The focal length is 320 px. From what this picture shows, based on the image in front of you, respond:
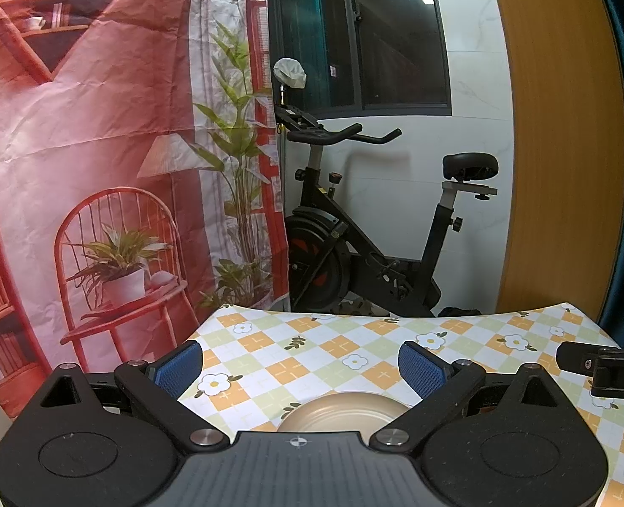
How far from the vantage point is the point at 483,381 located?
8.6cm

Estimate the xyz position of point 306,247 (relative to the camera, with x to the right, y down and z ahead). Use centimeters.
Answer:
(-2.5, -2.6, 141.6)

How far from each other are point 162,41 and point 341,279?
1168mm

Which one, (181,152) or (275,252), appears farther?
(275,252)

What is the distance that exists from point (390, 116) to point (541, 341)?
116.3cm

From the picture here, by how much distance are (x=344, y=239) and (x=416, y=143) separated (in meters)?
0.549

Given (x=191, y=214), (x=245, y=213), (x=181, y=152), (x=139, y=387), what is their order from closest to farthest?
(x=139, y=387), (x=181, y=152), (x=191, y=214), (x=245, y=213)

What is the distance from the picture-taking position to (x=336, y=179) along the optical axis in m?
1.275

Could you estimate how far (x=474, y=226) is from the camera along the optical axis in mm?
1263

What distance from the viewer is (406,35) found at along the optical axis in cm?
123.7

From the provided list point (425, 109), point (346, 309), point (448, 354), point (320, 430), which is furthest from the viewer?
point (346, 309)

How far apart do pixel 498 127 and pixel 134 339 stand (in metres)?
1.563

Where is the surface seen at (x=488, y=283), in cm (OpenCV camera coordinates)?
(81.4, 12.9, 128.6)

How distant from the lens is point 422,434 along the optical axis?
0.197 feet

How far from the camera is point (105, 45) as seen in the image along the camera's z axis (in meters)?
0.590

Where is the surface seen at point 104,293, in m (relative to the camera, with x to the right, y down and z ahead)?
(-0.582, 0.106, 0.742)

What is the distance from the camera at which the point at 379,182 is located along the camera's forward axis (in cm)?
146.3

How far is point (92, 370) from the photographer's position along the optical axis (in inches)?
28.09

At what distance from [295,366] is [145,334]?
610 millimetres

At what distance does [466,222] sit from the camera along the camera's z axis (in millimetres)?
1279

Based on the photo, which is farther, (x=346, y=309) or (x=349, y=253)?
(x=346, y=309)

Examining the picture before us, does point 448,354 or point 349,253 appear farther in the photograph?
point 349,253

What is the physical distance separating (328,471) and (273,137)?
128.2 cm
